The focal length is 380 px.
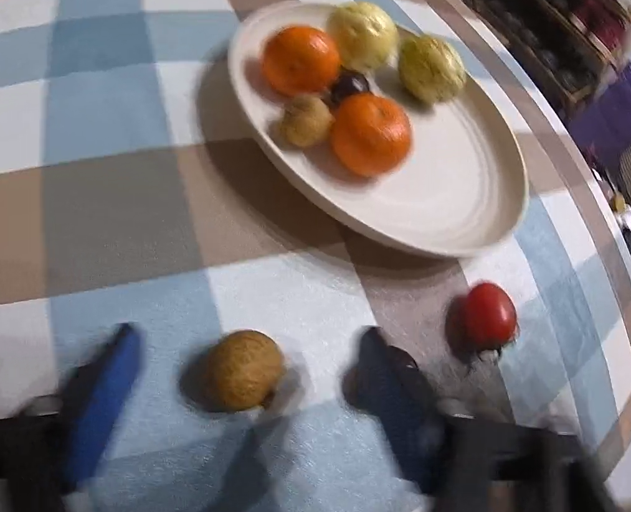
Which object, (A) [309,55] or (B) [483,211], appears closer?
(A) [309,55]

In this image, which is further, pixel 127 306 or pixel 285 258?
pixel 285 258

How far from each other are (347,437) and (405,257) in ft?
0.301

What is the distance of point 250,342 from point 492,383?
136 millimetres

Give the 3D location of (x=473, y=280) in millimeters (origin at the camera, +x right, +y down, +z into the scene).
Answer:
(89, 14, 203)

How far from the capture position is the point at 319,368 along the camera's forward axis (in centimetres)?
15.0

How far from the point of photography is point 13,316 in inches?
4.33

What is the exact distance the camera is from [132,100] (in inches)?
6.69

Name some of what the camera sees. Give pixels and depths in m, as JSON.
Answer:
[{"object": "rough brown round fruit", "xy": [244, 369], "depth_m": 0.114}]

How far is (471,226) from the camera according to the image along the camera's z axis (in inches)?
8.32

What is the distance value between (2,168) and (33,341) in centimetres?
8.5

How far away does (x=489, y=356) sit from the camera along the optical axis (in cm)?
18.6

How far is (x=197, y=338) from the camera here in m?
0.137

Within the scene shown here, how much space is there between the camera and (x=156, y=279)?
0.140 m

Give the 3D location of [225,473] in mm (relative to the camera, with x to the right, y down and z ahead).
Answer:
(-29, 79, 120)

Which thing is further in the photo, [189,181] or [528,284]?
[528,284]

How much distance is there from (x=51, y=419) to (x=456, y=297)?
0.184m

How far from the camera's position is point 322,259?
172mm
